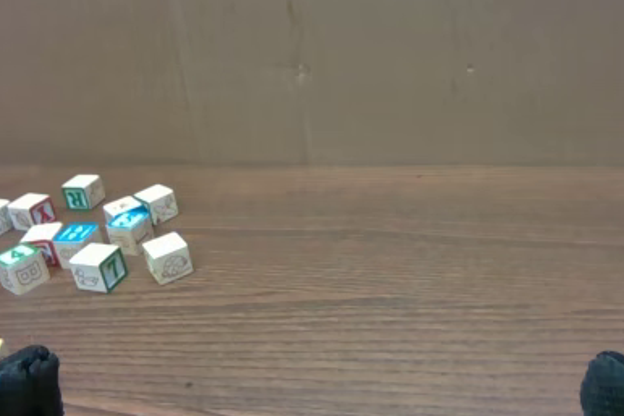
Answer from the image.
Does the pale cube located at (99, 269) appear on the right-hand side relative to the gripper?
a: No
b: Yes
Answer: a
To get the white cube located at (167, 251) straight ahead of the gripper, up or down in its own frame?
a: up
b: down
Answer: b
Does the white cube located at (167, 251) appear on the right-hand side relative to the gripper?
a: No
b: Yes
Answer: a
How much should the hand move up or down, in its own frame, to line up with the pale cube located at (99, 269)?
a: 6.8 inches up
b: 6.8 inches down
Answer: b
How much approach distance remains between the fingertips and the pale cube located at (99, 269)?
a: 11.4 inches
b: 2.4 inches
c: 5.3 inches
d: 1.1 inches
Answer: a
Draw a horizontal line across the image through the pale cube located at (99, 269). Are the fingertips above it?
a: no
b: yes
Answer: a
